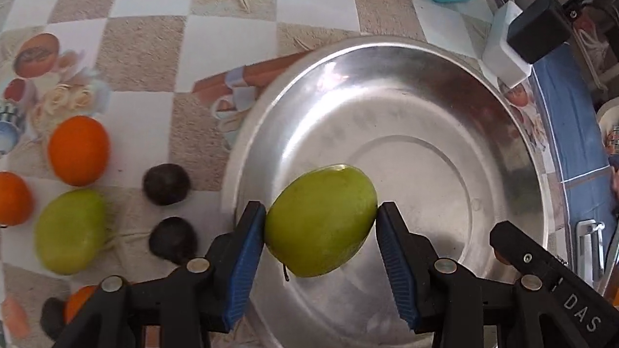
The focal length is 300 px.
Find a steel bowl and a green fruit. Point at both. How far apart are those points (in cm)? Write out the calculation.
Steel bowl: at (395, 108), depth ≈ 21.2 cm
Green fruit: at (319, 223), depth ≈ 10.9 cm
Offset in the image plane ≈ 7.5 cm
Depth offset = 21.2 − 10.9 = 10.3 cm
Total distance = √(offset in the image plane² + depth offset²) = √(7.5² + 10.3²) = 12.7 cm
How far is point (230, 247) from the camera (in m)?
0.088
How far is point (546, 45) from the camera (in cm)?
21.7
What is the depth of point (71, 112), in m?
0.149
